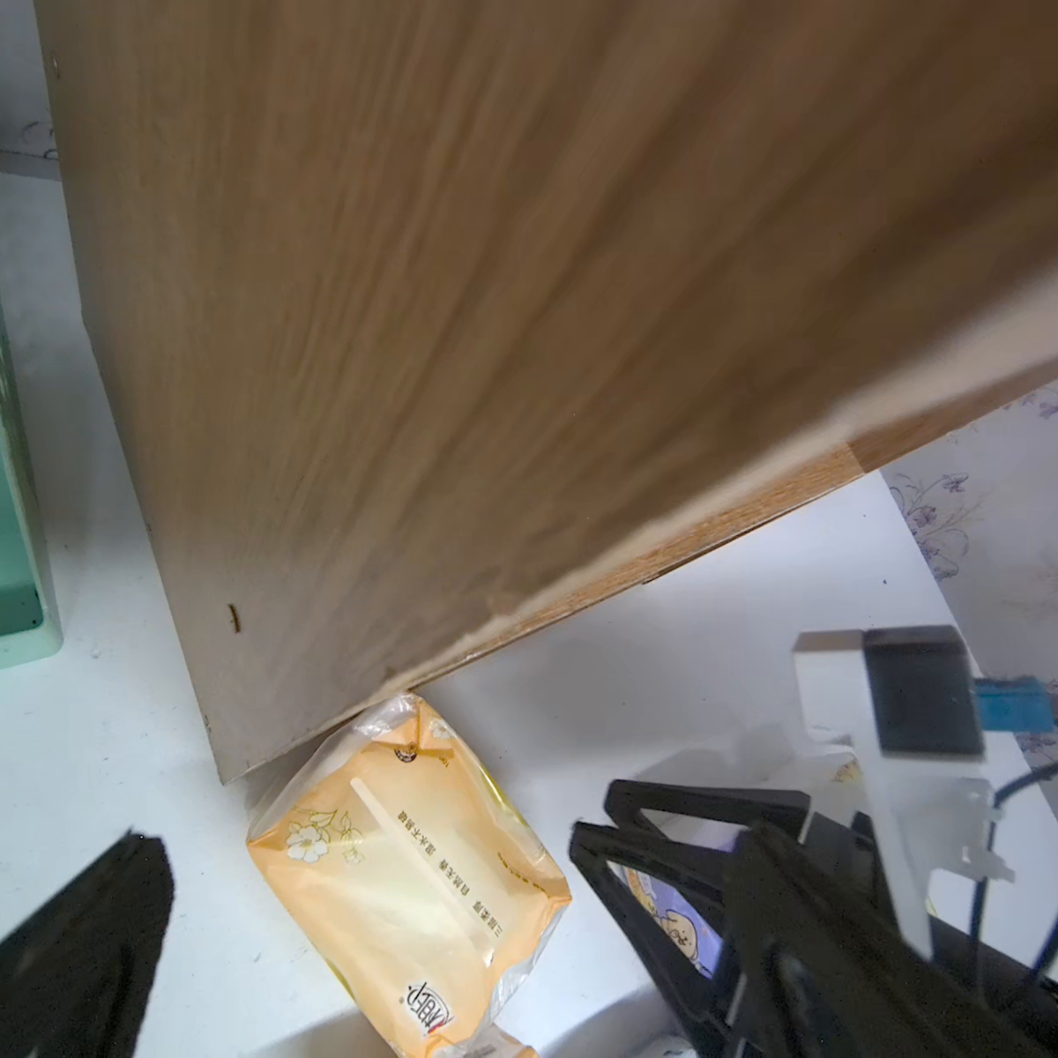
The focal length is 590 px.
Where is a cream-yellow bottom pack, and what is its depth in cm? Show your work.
Position in the image: (420, 883)
Edges: (333, 968), (526, 824)
Size in the image = √((526 - 333)² + (968 - 824)²) = 241 px
True size ≈ 10.0 cm
Distance = focal length × true size / size in the image = 590 × 10.0 / 241 = 24.5 cm
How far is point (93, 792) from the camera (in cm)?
26.8
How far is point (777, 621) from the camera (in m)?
0.500
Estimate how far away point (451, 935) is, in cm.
25.8
